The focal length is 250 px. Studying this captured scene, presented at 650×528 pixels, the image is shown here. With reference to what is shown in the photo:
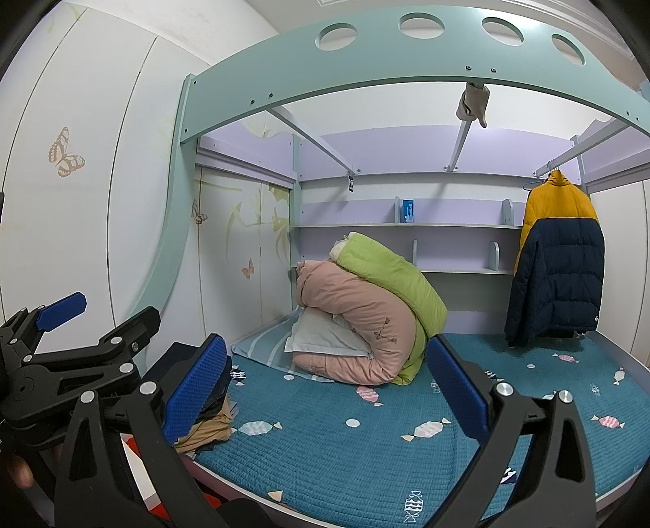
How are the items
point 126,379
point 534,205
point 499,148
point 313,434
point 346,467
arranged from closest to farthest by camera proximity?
point 126,379, point 346,467, point 313,434, point 534,205, point 499,148

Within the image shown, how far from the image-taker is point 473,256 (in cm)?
119.2

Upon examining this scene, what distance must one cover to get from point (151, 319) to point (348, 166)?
130.2 centimetres

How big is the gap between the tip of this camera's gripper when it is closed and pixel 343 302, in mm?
836

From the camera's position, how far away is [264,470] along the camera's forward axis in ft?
1.509

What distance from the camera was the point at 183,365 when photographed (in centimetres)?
8.2

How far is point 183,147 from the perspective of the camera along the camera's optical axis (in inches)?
28.54

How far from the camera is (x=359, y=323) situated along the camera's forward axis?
36.34 inches

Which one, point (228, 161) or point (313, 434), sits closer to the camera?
point (313, 434)

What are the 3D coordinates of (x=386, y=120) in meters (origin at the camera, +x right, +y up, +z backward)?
(0.369, 0.894, -1.302)

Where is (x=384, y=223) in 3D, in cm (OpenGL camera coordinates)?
(33.0, 24.7, -137.7)

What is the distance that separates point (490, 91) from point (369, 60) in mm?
1219

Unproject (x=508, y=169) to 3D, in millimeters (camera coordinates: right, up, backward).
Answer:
(1020, 548, -1047)

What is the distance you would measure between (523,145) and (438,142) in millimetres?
550

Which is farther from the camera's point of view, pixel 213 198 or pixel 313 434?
pixel 213 198

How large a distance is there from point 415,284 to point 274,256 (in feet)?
2.593

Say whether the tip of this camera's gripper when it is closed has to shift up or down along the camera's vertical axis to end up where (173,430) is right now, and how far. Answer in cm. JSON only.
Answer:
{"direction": "down", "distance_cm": 1.8}

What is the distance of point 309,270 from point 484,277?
98.8 cm

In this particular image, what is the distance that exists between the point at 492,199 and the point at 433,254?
0.483 m

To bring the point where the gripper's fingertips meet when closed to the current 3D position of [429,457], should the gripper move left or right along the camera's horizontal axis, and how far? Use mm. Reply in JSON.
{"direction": "right", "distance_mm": 275}

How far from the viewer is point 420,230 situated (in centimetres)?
128.9

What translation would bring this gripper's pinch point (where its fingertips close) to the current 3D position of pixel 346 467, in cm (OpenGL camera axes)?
(5.1, -47.8, -35.7)

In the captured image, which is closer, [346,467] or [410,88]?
[346,467]

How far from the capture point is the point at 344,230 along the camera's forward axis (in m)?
1.469

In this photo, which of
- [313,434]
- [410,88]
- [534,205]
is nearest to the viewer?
[313,434]

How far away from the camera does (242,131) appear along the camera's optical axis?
102.3 centimetres

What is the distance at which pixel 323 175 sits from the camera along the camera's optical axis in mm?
1493
